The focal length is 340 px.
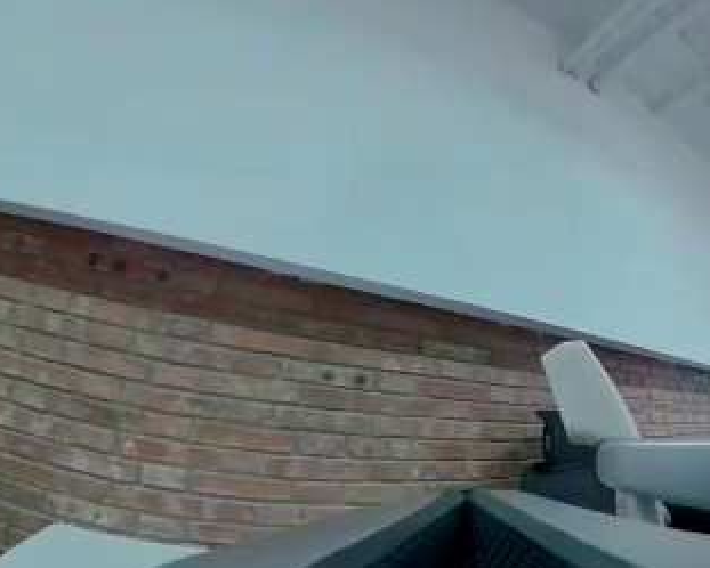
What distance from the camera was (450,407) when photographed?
907mm

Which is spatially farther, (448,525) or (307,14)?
(307,14)

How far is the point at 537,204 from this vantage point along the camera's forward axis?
103.2cm

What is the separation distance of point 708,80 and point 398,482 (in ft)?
8.707

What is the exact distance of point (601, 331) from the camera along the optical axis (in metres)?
0.949

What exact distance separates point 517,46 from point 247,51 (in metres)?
1.137

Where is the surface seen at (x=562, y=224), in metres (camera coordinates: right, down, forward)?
(0.697, -0.223, 1.038)

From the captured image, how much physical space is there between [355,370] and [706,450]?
0.830 metres

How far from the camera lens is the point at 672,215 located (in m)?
1.299

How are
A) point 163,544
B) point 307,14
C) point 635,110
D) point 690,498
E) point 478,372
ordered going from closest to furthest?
1. point 690,498
2. point 163,544
3. point 478,372
4. point 307,14
5. point 635,110

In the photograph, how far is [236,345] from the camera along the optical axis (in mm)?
846

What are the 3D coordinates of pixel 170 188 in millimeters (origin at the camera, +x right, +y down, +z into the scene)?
(-421, -216, 777)

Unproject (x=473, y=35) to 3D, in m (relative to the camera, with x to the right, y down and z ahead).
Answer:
(0.422, -1.046, 1.226)

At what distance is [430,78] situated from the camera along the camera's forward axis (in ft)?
3.518

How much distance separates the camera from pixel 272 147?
2.834ft

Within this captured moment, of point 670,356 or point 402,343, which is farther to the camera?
point 670,356

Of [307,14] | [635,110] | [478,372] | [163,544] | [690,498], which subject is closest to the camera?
[690,498]

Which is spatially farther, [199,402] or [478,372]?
[478,372]

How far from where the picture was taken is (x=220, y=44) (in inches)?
36.24

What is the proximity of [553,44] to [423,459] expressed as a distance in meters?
1.989

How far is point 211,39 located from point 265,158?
456 millimetres

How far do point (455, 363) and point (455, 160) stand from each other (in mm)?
613

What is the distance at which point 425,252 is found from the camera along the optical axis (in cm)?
87.5
